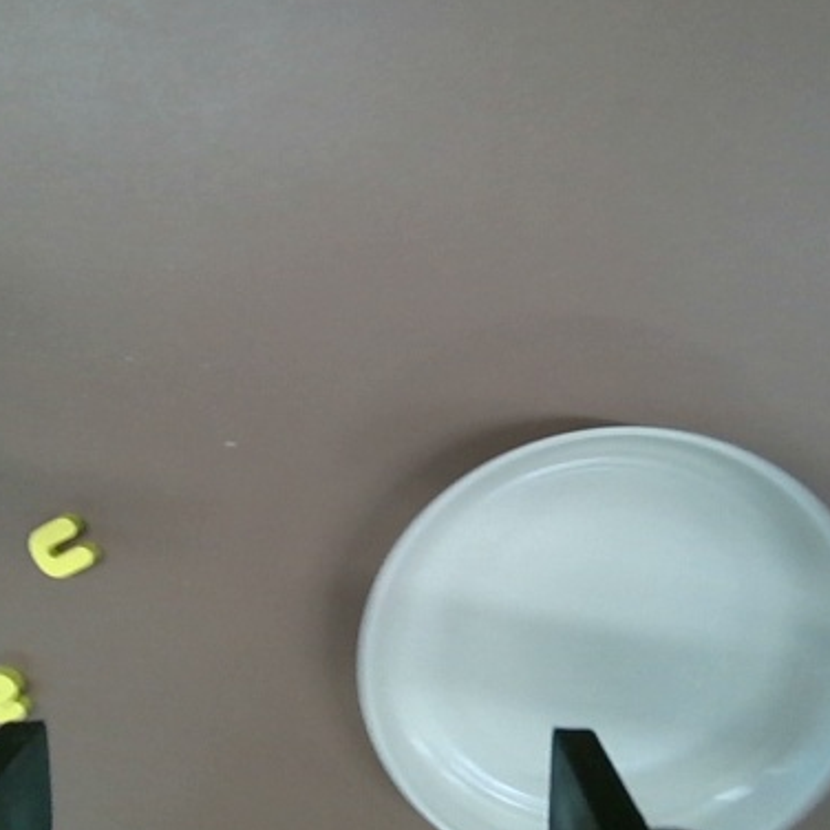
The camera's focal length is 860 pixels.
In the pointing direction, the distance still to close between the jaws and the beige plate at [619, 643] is 7.3 inches.
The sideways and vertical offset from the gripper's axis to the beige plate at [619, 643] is 4.7 inches right and 1.9 inches down.
